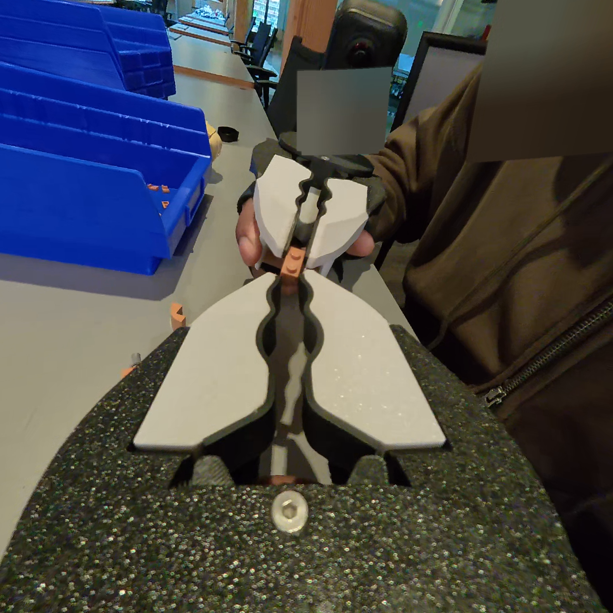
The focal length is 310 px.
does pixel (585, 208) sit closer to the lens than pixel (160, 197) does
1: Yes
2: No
1
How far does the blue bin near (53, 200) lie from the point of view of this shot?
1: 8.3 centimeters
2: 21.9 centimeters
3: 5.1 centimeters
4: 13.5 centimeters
2
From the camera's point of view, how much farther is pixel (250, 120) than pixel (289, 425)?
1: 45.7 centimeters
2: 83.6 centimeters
2
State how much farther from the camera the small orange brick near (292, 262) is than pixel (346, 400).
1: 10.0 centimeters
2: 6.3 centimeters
2
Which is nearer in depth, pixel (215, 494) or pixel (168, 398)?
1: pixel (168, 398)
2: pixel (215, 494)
2
